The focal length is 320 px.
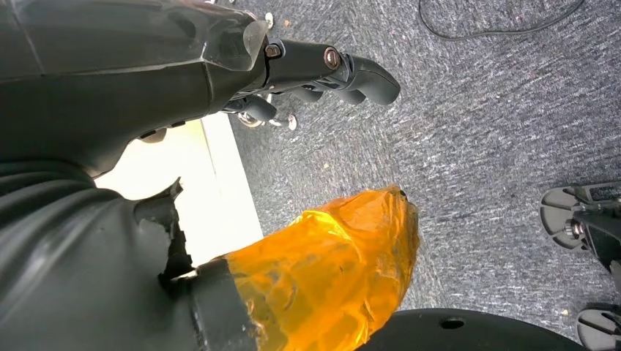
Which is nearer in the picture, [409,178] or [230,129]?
[409,178]

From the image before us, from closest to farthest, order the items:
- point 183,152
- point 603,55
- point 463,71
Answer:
1. point 603,55
2. point 463,71
3. point 183,152

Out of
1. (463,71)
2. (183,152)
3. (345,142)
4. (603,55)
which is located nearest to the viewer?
(603,55)

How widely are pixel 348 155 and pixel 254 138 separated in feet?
1.751

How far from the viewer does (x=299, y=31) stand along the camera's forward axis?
96.8cm

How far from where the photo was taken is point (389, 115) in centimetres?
73.9

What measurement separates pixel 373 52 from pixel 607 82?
44.7 cm

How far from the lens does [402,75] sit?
695 mm

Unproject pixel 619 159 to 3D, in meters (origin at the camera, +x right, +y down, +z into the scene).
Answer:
(0.421, -0.026, 0.428)

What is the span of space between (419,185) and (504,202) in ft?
0.585

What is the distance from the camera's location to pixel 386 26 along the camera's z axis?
2.324ft

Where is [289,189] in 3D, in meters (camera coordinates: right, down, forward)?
(-0.074, 0.040, 1.136)

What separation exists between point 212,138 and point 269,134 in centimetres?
32.2

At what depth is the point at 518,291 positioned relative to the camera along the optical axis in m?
0.575

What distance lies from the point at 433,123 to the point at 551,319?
1.333 ft

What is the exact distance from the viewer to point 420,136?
0.681 meters

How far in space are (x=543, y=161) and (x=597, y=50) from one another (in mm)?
164

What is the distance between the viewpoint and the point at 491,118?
0.555 m

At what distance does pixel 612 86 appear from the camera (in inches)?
16.56

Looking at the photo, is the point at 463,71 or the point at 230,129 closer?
the point at 463,71

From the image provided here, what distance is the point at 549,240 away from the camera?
514 millimetres

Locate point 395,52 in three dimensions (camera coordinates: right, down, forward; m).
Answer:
(0.189, -0.279, 0.700)
